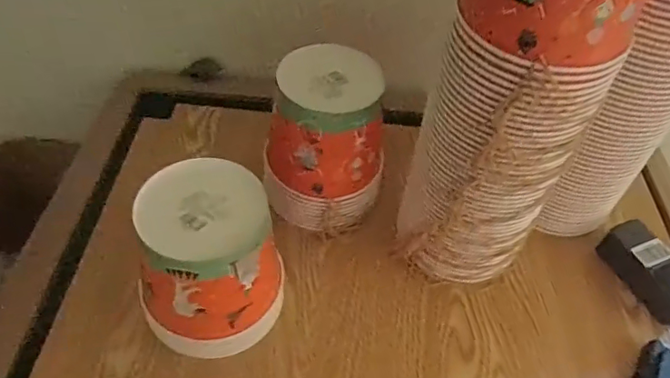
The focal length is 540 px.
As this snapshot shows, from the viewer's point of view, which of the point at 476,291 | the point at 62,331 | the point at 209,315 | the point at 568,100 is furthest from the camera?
the point at 476,291

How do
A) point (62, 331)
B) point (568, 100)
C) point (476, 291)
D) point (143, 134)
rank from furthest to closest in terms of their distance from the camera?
1. point (143, 134)
2. point (476, 291)
3. point (62, 331)
4. point (568, 100)

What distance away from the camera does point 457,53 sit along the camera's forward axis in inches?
20.46

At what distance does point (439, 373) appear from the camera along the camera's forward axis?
2.031 feet

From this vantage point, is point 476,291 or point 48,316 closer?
point 48,316

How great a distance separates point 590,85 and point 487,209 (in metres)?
0.16

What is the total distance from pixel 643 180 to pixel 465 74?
0.48 meters

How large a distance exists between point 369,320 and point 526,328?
0.638ft

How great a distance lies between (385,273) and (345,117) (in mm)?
217

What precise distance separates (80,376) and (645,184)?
814 millimetres

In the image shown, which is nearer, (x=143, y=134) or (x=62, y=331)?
(x=62, y=331)

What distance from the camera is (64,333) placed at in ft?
2.00

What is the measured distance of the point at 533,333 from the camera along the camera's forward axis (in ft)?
2.17

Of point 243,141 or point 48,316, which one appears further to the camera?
point 243,141

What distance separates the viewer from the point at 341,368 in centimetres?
60.9

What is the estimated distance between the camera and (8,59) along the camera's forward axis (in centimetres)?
117.6

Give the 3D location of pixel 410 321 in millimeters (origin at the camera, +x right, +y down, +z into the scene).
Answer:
(93, 161, 661)

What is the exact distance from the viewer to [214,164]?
1.833ft

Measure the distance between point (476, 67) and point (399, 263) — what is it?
1.001 ft

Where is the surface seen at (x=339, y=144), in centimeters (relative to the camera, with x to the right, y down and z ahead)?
(0.5, -5.2, 63.7)

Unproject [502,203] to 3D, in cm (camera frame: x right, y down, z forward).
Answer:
(17.9, 1.6, 57.8)

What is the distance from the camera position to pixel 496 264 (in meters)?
0.68

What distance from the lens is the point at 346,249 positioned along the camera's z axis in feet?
2.38
